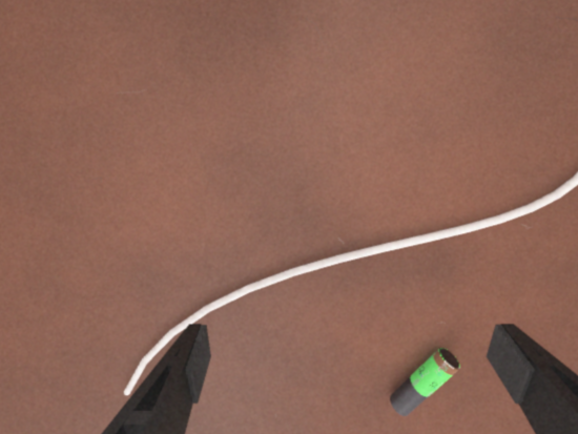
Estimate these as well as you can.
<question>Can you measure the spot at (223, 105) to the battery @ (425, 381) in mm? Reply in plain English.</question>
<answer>About 191 millimetres.</answer>
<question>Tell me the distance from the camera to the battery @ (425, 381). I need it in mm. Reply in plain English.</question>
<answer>Looks like 206 millimetres.</answer>
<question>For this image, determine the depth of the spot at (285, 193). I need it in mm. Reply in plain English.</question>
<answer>Somewhere near 156 millimetres.</answer>
